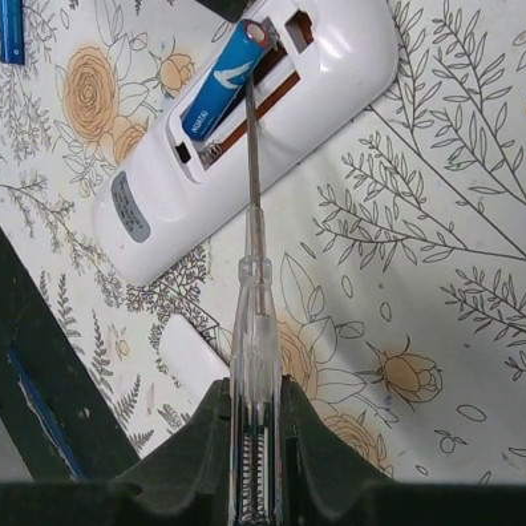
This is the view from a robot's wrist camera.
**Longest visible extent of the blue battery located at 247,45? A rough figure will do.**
0.04 m.

